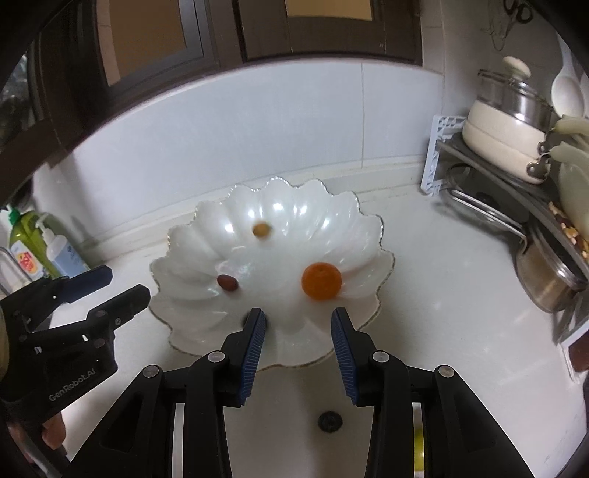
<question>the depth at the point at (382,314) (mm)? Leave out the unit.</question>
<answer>246</answer>
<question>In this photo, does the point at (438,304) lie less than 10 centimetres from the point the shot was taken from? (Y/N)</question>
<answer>N.</answer>
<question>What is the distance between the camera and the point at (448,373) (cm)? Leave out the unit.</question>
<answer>6.2</answer>
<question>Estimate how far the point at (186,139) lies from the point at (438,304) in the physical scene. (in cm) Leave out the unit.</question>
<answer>42.4</answer>
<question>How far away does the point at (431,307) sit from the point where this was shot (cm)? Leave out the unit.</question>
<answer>24.1</answer>
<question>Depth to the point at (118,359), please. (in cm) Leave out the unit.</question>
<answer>22.3</answer>
